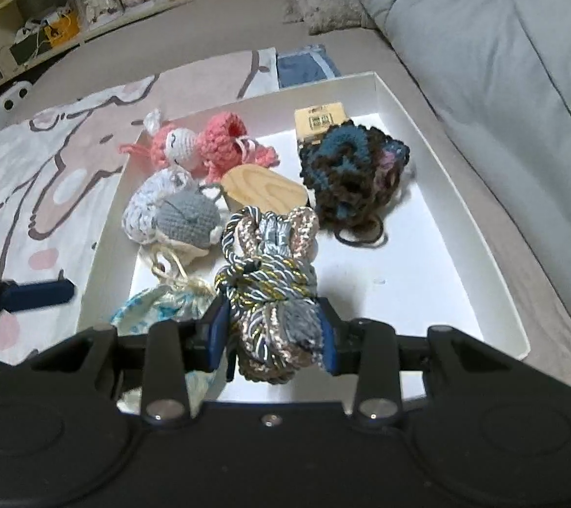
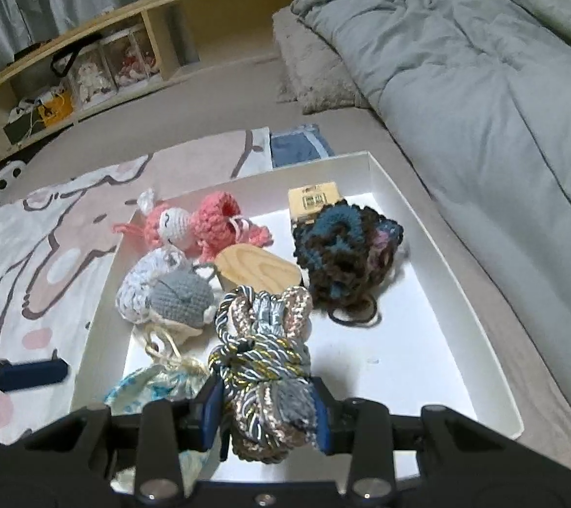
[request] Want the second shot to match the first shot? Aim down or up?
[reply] down
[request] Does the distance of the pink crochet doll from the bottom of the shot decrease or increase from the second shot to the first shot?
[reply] increase
